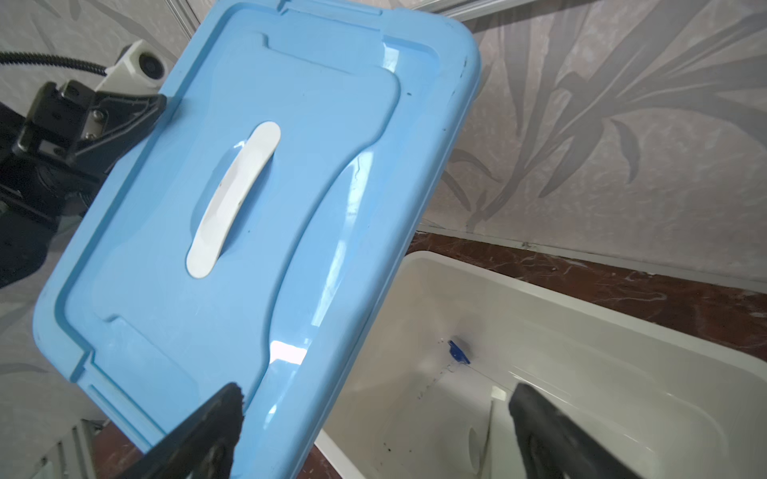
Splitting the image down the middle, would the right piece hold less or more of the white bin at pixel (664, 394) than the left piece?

more

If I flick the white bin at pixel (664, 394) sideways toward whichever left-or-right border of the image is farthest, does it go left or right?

left

